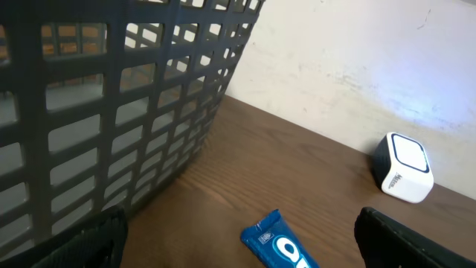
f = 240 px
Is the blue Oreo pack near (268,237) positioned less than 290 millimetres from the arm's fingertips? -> yes
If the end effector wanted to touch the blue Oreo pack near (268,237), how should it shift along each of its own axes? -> right: 34 millimetres; down: 154 millimetres; forward: 123 millimetres
